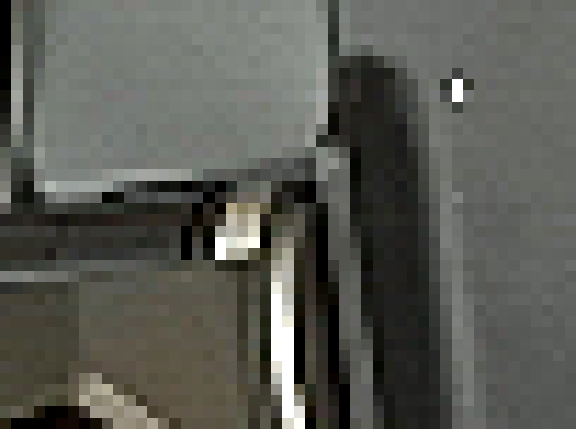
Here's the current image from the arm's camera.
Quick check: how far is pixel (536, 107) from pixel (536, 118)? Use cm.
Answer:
Pixel (536, 107) and pixel (536, 118) sit about 0.5 cm from each other.
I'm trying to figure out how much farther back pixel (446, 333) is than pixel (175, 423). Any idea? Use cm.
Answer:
Pixel (446, 333) is more remote from the camera than pixel (175, 423) by 9.9 cm.
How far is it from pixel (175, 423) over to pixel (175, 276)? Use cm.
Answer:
Measured in 3D, the distance from pixel (175, 423) to pixel (175, 276) is 4.6 cm.
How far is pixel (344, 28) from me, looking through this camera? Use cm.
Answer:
Pixel (344, 28) sits 42.9 cm from the camera.
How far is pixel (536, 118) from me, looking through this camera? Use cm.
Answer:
Pixel (536, 118) appears at a camera distance of 40.3 cm.
